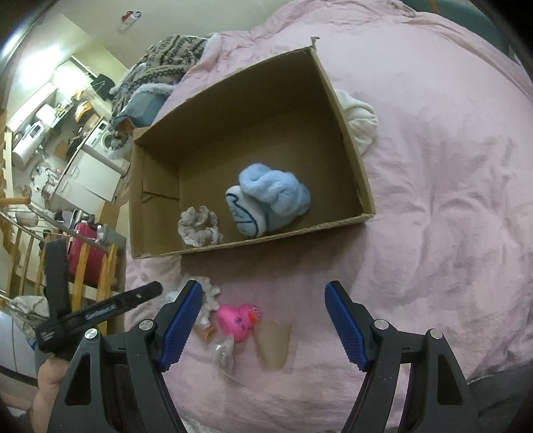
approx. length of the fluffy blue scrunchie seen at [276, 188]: 3.3 inches
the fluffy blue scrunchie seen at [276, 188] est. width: 1.4 inches
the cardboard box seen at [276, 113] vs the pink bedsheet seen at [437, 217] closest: the pink bedsheet
